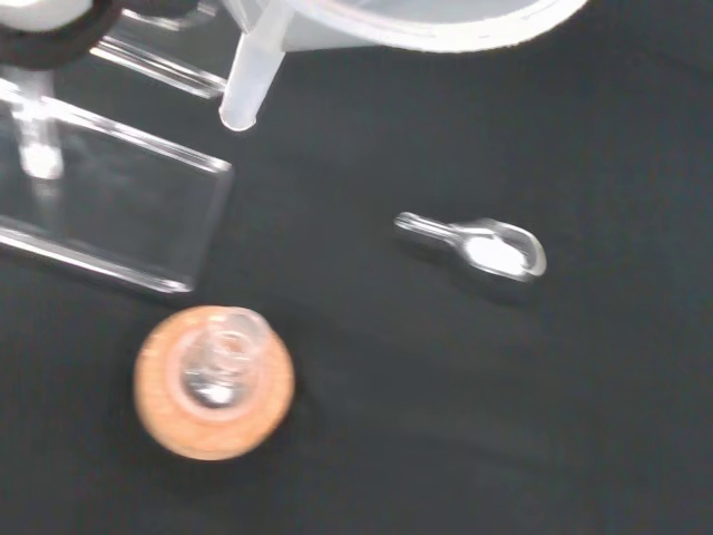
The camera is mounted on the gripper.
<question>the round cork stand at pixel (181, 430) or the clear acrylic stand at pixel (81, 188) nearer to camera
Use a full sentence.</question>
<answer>Between the clear acrylic stand at pixel (81, 188) and the round cork stand at pixel (181, 430), the nearer to the camera turns out to be the round cork stand.</answer>
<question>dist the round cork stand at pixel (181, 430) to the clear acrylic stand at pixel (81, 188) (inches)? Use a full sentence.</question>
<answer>A straight line from the round cork stand at pixel (181, 430) to the clear acrylic stand at pixel (81, 188) would be 6.4 in long.</answer>
